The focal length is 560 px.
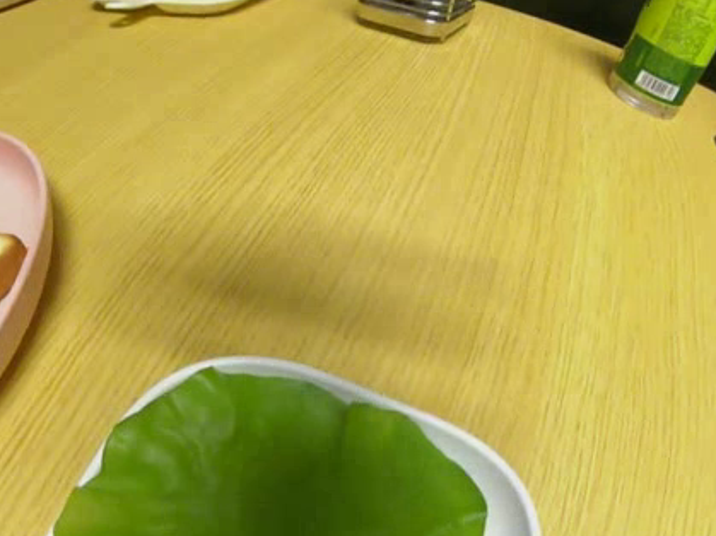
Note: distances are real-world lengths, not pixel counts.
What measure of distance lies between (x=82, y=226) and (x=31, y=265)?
0.191ft

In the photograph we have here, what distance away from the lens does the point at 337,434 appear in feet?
0.501

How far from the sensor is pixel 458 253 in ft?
0.768

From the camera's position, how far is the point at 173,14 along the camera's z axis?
403 mm

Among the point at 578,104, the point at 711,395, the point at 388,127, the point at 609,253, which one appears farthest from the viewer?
the point at 578,104

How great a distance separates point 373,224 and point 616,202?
136mm

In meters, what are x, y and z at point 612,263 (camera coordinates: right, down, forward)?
(0.117, -0.007, 0.242)

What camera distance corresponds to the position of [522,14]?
0.473 meters

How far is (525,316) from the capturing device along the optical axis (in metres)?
0.213

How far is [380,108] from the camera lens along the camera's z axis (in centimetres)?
31.0

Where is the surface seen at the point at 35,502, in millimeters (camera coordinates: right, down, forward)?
(-104, 81, 142)

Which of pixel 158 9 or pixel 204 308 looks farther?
pixel 158 9

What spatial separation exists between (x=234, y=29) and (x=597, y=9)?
1.282ft

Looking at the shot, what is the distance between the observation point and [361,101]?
313 mm

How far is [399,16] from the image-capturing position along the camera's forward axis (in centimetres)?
37.3

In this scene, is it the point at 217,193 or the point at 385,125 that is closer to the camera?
the point at 217,193

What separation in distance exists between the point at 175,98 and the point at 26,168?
121 millimetres
